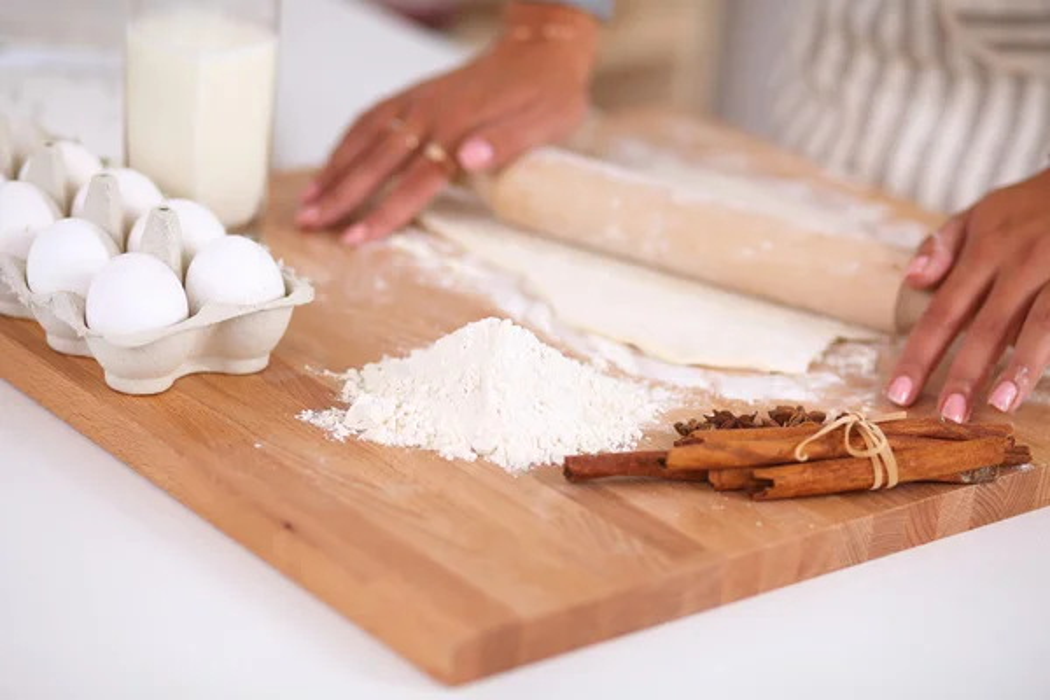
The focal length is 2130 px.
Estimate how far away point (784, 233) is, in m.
1.150
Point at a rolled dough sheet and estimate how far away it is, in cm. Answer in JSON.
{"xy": [644, 298], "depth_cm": 114.4}
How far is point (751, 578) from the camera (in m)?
0.866
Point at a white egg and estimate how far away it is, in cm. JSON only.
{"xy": [135, 296], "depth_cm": 92.2}
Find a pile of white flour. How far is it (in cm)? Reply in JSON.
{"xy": [492, 399], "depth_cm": 92.0}
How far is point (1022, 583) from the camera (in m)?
0.919
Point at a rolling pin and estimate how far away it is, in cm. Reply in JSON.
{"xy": [702, 238], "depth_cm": 116.2}
